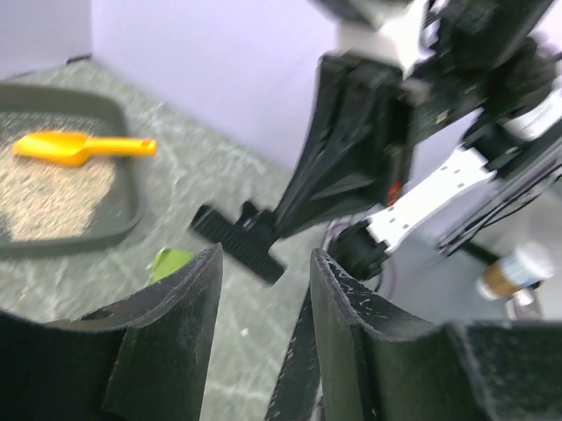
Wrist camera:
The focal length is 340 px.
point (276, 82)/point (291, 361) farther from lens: point (276, 82)
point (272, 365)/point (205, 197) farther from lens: point (205, 197)
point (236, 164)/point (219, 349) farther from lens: point (236, 164)
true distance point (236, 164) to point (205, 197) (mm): 139
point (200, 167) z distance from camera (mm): 735
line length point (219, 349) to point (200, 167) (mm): 387
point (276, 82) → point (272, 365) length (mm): 570
